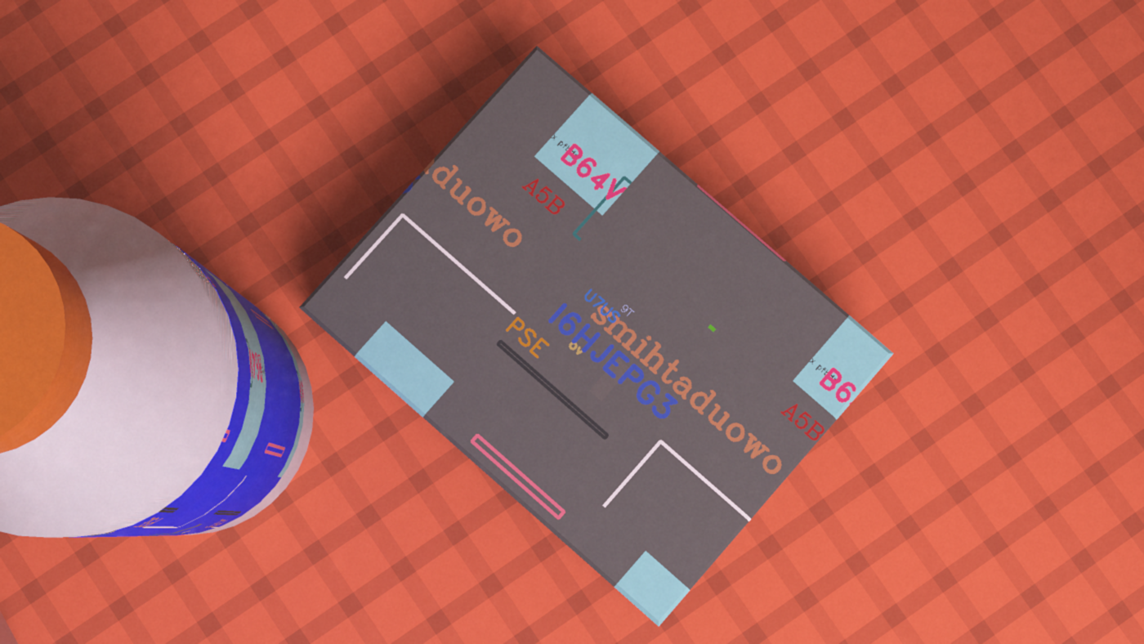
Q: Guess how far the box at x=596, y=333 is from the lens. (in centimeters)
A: 34.1 centimetres
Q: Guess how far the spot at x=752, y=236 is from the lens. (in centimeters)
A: 34.3 centimetres
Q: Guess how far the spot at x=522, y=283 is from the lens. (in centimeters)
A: 34.2 centimetres
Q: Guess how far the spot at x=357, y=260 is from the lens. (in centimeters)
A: 34.2 centimetres
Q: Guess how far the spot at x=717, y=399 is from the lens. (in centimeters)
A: 34.0 centimetres
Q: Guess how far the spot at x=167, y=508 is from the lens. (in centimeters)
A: 27.6 centimetres
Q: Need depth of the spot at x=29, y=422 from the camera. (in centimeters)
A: 21.7 centimetres
